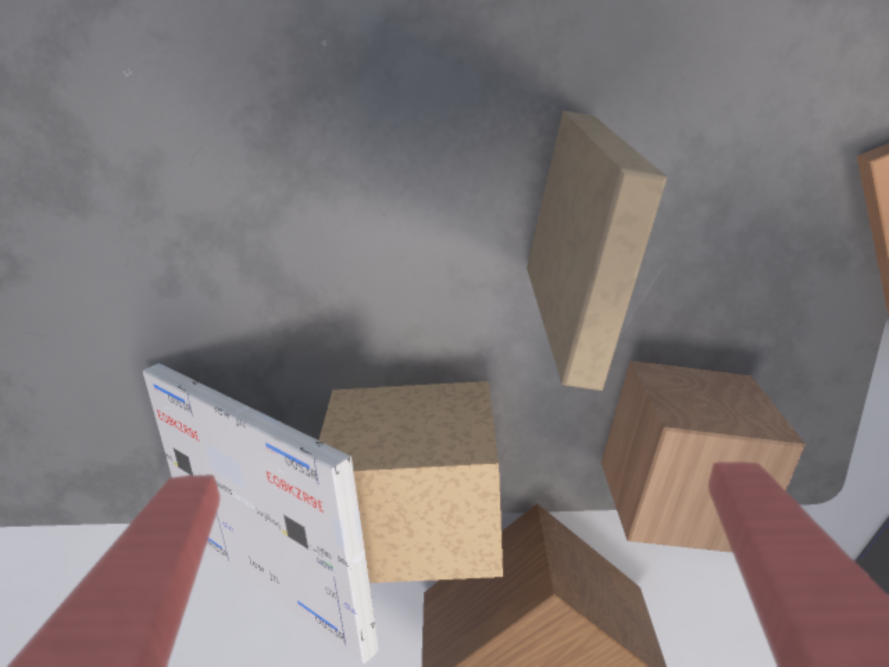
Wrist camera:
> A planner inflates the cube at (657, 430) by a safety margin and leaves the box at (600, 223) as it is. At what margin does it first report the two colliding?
4.4 cm
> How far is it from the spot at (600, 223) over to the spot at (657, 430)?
8.9 cm
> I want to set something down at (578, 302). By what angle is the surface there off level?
89°
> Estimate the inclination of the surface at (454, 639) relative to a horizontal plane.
90°
